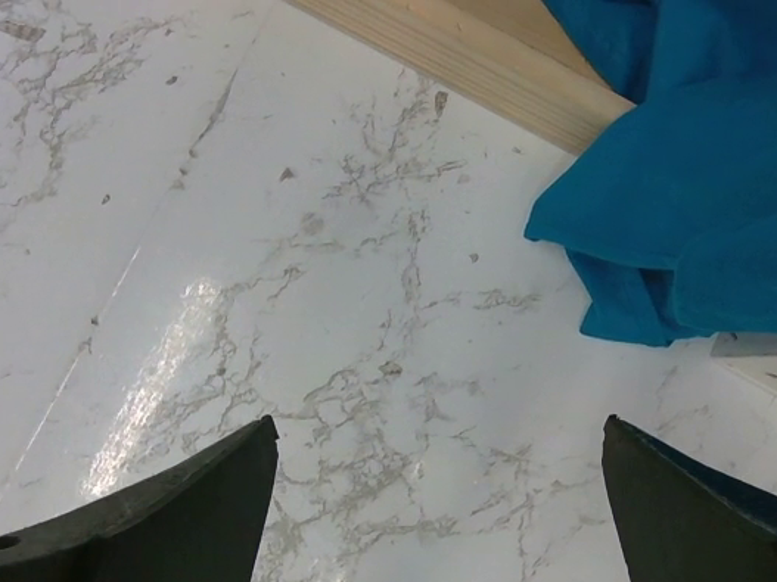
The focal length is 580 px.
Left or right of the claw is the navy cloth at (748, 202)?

Hmm, right.

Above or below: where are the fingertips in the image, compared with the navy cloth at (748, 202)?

In the image, the fingertips are below the navy cloth at (748, 202).

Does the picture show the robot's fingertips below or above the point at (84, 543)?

The robot's fingertips appear above the point at (84, 543) in the picture.

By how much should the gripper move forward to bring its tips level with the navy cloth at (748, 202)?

106 mm more.

